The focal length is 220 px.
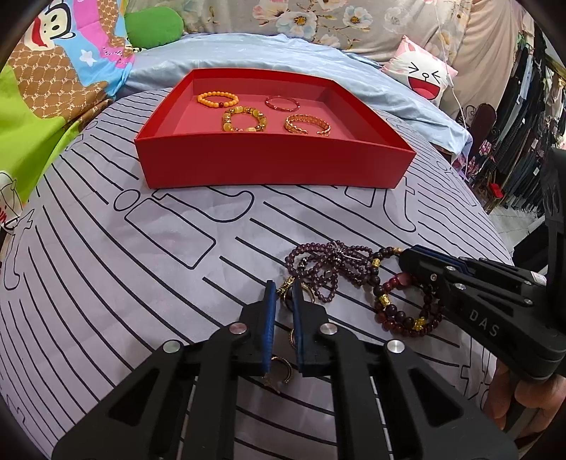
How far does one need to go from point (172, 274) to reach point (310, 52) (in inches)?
38.78

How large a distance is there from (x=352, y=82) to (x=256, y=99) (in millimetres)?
317

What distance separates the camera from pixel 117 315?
0.317 ft

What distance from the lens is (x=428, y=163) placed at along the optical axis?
0.28 metres

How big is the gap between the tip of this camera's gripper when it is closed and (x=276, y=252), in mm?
25

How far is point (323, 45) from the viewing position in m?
0.90

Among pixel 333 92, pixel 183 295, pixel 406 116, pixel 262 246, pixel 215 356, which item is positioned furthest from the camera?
pixel 406 116

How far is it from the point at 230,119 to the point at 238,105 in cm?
6.6

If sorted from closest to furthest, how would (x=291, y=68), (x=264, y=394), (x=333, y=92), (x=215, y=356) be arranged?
(x=215, y=356), (x=264, y=394), (x=333, y=92), (x=291, y=68)

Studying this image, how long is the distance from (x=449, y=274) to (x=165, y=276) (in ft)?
0.57

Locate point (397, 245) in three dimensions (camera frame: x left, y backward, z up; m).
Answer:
(-0.098, -0.167, -0.013)

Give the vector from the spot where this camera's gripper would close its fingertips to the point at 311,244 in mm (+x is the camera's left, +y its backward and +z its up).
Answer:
(-20, -21, 25)

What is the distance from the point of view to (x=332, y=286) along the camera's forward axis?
13.6 cm

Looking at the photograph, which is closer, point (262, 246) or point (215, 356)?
point (215, 356)

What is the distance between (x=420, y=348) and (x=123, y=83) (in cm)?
64.9

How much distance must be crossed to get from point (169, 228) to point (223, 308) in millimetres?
70

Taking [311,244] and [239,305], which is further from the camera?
[311,244]

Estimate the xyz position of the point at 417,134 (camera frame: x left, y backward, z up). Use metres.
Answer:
(-0.295, -0.377, 0.210)

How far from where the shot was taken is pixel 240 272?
13.2 cm

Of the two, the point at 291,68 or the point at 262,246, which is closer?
the point at 262,246

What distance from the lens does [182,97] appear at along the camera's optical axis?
0.22 m

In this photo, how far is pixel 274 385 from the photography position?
95 mm

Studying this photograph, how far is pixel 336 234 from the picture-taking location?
162 millimetres

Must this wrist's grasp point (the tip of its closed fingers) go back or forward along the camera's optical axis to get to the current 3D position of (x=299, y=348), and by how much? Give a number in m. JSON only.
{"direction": "back", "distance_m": 0.059}

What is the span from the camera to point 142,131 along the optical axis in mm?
124

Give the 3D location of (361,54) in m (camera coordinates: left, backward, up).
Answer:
(-0.464, -0.910, 1.039)

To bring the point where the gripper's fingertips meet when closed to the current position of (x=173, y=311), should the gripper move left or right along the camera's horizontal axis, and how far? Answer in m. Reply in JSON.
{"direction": "left", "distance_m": 0.063}
